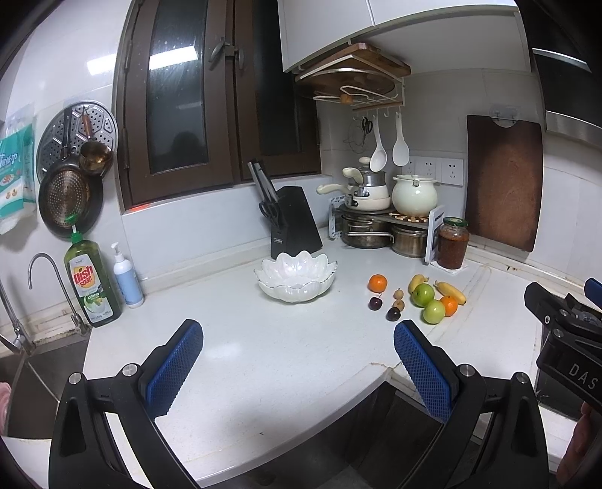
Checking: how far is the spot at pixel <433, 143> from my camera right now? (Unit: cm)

64.4 centimeters

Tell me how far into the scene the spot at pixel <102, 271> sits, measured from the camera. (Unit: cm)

43.4 centimeters

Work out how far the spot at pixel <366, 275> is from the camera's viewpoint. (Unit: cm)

62.8 centimeters

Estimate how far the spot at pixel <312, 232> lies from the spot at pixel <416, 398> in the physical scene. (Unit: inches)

23.5 inches

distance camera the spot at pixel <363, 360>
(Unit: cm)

34.7 centimeters

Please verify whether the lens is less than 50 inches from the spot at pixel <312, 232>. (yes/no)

yes

